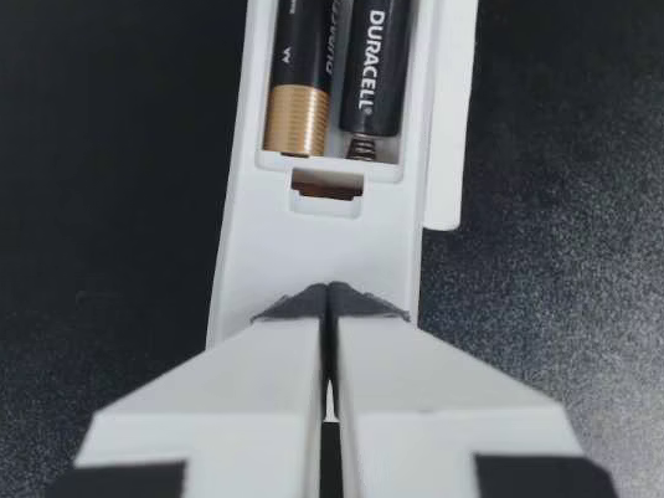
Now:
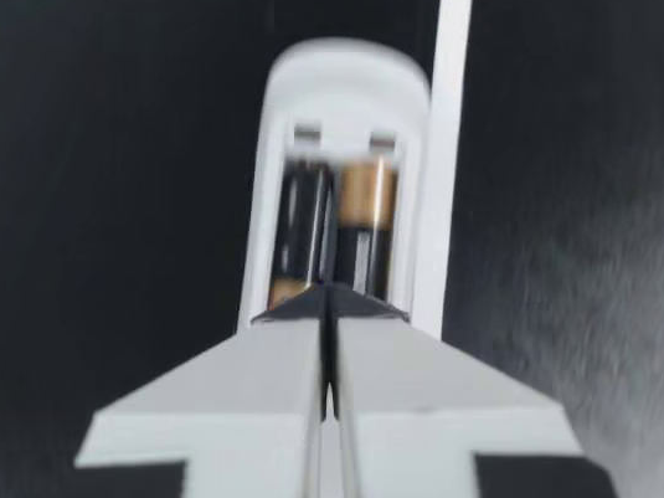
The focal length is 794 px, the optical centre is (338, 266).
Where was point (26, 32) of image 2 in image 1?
out of view
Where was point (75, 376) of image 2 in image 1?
[53, 202]
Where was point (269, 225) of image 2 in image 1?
[268, 16]
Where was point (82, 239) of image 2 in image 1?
[56, 48]
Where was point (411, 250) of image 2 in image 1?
[431, 51]
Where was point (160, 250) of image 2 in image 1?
[145, 60]
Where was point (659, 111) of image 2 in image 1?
out of view
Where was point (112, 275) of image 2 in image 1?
[91, 89]
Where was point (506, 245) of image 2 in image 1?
[539, 53]
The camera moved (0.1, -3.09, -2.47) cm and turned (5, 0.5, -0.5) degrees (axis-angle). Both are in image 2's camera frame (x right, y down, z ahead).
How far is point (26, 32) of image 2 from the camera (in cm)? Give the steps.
Same point in image 1: out of view, so can't triangulate
Depth ≈ 24.2 cm
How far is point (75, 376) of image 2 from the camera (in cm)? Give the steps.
Same point in image 1: (53, 202)
Lens distortion: small
Corrected for the turn = (53, 202) rotated by (-5, -0.5, 0.5) degrees = (46, 269)
Disparity in y = 269 − 376 = -107 px
Pixels from centre = 269 − 266 = 3 px
Depth = (focal length × move down − pixels from centre × move ahead) / disparity = (794 × (-3.09) − 3 × (-2.47)) / (-107) = (-2453.46 − (-7.41)) / (-107) = -2446.05 / (-107) = 22.9 cm
